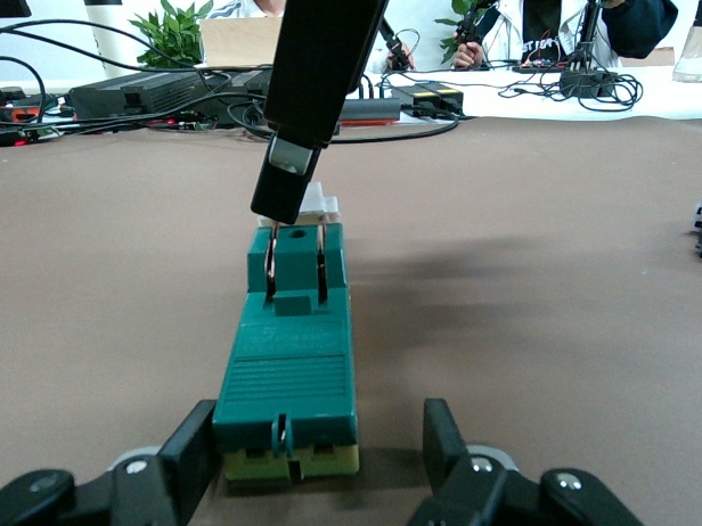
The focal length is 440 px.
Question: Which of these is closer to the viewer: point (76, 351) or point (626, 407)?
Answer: point (626, 407)

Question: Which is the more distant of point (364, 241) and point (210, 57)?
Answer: point (210, 57)

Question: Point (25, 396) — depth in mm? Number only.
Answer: 185

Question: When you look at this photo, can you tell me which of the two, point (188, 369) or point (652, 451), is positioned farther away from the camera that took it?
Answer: point (188, 369)

